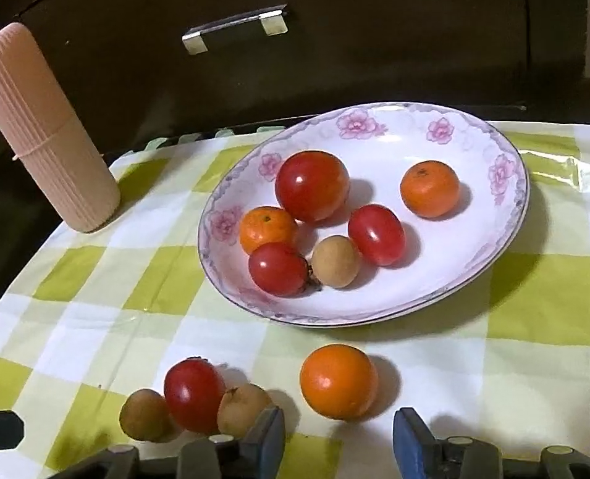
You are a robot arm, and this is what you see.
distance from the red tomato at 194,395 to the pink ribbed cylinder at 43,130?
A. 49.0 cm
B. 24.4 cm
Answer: B
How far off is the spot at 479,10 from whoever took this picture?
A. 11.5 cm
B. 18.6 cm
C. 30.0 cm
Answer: C
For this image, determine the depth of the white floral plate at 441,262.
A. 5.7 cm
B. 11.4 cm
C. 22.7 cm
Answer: C
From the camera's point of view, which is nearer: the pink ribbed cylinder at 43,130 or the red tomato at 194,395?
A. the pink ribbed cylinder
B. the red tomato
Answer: B
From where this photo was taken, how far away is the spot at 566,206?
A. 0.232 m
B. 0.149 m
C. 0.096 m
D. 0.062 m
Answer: A
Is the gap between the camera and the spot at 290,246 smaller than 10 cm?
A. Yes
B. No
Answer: B
